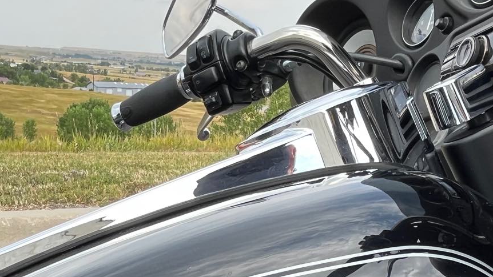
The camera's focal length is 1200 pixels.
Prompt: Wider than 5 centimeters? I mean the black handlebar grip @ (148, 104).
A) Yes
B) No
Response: B

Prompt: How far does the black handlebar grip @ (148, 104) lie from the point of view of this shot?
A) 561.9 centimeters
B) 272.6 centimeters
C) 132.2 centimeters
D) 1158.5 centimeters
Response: C

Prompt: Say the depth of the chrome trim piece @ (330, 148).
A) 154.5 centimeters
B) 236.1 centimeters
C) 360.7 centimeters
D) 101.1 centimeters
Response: D

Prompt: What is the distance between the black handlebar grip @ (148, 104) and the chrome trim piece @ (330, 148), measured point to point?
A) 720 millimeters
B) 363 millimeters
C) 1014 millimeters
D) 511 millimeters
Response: B

